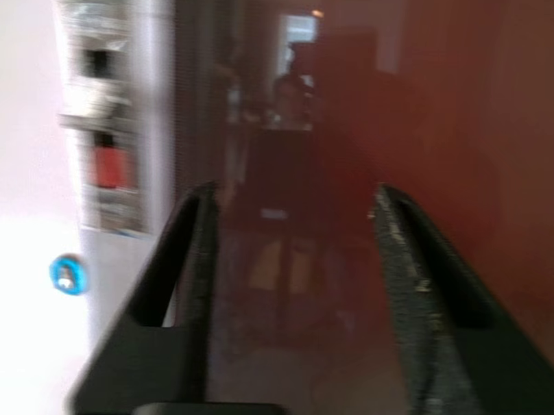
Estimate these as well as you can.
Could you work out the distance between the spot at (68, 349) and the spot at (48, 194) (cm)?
about 20.2 centimeters

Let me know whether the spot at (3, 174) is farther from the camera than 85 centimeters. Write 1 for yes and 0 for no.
0

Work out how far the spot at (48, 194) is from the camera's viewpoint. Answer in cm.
about 49.6 centimeters

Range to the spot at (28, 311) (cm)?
about 54.9 centimeters

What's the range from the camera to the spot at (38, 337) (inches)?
about 21.9 inches

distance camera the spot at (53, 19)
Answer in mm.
about 438 millimeters

